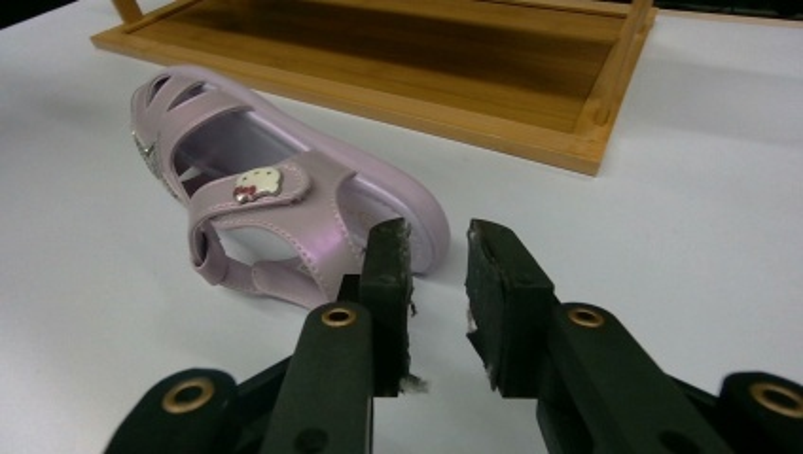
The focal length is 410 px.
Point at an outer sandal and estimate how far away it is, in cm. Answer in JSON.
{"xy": [260, 174], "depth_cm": 13.7}
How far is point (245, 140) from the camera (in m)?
0.188
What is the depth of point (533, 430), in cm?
13.9
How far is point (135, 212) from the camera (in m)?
0.229
